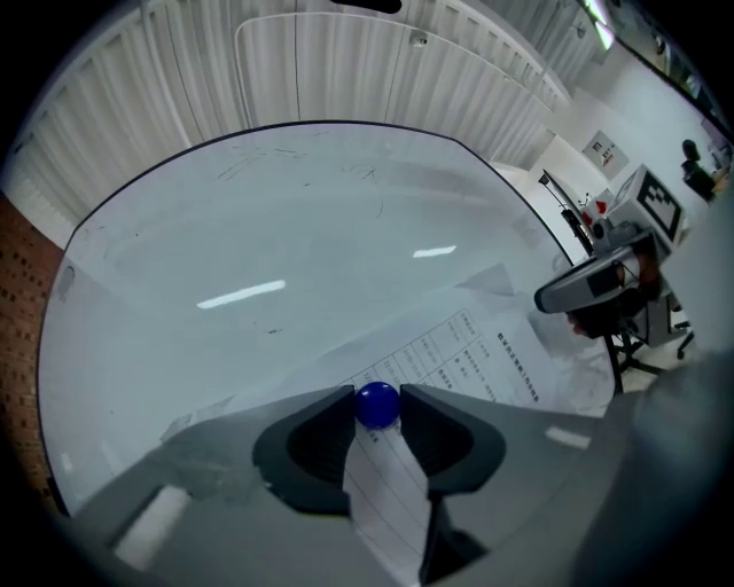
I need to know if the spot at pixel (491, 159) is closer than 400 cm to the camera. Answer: yes
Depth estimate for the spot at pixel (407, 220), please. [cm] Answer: 17.3
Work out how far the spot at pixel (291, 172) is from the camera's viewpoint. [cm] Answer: 16.7
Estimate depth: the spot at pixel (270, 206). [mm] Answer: 141
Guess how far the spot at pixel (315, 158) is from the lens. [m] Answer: 0.188
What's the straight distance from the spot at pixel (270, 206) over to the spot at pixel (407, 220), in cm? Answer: 13.9
